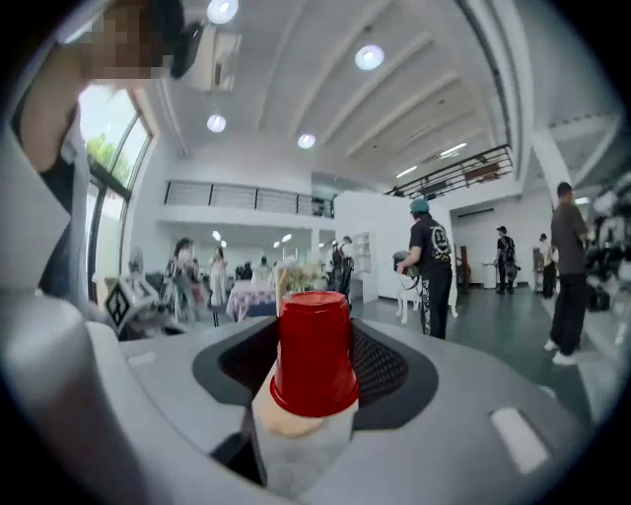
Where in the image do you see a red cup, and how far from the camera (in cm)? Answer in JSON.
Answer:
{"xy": [313, 351], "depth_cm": 8.5}

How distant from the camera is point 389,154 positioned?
5.795m

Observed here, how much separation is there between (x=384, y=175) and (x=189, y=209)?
8835 millimetres

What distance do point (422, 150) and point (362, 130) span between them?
291.7 centimetres

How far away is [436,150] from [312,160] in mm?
5592

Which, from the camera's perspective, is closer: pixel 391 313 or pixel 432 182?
pixel 391 313

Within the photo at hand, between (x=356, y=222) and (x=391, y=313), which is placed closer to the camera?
(x=391, y=313)

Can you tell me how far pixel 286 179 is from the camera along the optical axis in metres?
5.239

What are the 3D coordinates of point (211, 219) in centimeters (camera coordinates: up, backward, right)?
(85.1, -408.7, -326.9)

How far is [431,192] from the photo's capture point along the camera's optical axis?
384.1 cm

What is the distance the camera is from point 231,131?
4.419m

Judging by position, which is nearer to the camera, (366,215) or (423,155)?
(366,215)

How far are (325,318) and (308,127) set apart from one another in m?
6.734

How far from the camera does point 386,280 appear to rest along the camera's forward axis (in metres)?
3.639

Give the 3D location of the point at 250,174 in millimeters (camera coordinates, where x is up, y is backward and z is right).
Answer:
(2566, -4733, -2292)

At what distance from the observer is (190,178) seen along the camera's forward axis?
3886 millimetres

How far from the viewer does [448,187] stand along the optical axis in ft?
11.080

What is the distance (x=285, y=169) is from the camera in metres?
5.240
